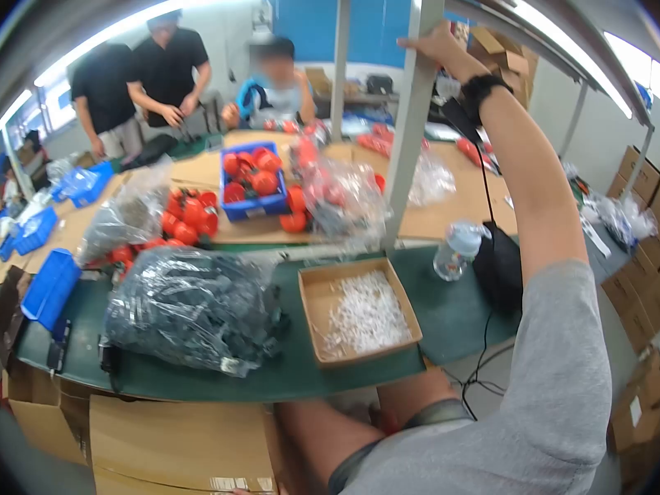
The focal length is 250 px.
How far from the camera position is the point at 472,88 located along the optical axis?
220 millimetres

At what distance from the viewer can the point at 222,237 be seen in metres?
0.61

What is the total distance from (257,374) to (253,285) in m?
0.17

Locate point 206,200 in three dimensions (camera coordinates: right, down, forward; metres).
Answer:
(-0.368, -0.141, 0.688)

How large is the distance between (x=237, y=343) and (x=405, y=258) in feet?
1.37

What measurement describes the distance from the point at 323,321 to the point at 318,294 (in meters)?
0.06

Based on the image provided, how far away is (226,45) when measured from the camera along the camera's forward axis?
160.7 cm

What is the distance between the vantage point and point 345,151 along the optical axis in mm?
963

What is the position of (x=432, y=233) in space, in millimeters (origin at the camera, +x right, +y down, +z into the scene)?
(325, -45, 757)

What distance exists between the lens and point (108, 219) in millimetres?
474

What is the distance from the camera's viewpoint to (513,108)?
0.590 ft

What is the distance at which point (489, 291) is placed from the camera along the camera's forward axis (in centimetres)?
51.7

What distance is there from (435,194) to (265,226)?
1.599ft

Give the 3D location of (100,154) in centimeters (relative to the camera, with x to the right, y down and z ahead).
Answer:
(-156.4, -63.7, 109.8)

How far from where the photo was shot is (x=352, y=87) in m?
1.87

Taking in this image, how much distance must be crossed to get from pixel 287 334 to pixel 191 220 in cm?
36.3

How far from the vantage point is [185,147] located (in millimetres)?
1047

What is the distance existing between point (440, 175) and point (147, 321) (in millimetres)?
801
